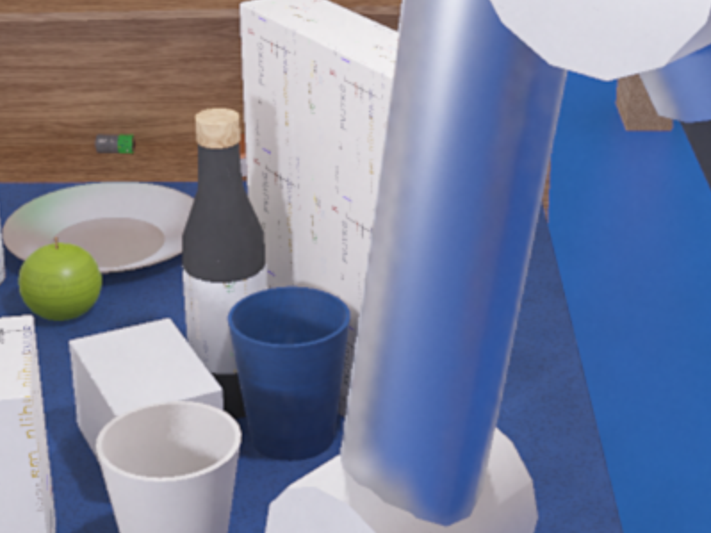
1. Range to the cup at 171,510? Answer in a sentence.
The range from the camera to the cup at 171,510 is 1.03 meters.
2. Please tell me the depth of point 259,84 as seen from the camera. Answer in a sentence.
Measured from the camera, point 259,84 is 1.20 meters away.
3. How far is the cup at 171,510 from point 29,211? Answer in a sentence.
The distance of the cup at 171,510 from point 29,211 is about 0.55 meters.
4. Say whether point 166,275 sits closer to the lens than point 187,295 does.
no
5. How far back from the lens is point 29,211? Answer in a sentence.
Point 29,211 is at a depth of 1.51 meters.
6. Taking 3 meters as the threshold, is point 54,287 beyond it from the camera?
no
